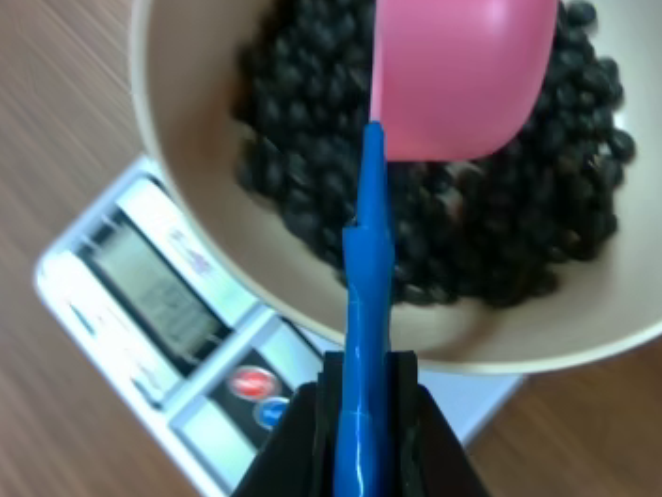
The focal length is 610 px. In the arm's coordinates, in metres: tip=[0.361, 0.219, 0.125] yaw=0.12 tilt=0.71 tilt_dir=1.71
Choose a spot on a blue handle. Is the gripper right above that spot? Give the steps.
Blue handle: pixel (362, 439)
Spot straight below the gripper: (364, 414)
Error right in the image ≈ 0.000 m
Error up in the image ≈ -0.001 m
Image right, in the arm's axes = (cos(yaw), sin(yaw)) = (cos(0.12), sin(0.12)) = (0.993, 0.120)
Image up, in the arm's axes = (-sin(yaw), cos(yaw)) = (-0.120, 0.993)
Move = error right × image right + error up × image up = 0.000 × (0.993, 0.120) + (-0.001) × (-0.120, 0.993) = (0.000, -0.001) m
Target = tip + move = (0.361, 0.219) + (0.000, -0.001) = (0.361, 0.218) m
Length of the move = √(0.000² + (-0.001)²) = 0.001 m
Lined up (within 0.02 m)? 0.001 < 0.02, so yes
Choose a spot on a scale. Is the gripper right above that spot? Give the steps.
Scale: pixel (204, 360)
Spot straight below the gripper: (364, 414)
Error right in the image ≈ -0.059 m
Error up in the image ≈ 0.009 m
Image right, in the arm's axes = (cos(yaw), sin(yaw)) = (cos(0.12), sin(0.12)) = (0.993, 0.120)
Image up, in the arm's axes = (-sin(yaw), cos(yaw)) = (-0.120, 0.993)
Move = error right × image right + error up × image up = -0.059 × (0.993, 0.120) + 0.009 × (-0.120, 0.993) = (-0.060, 0.002) m
Target = tip + move = (0.361, 0.219) + (-0.060, 0.002) = (0.301, 0.221) m
Length of the move = √((-0.060)² + 0.002²) = 0.060 m
Lined up (within 0.02 m)? 0.060 ≥ 0.02, so no
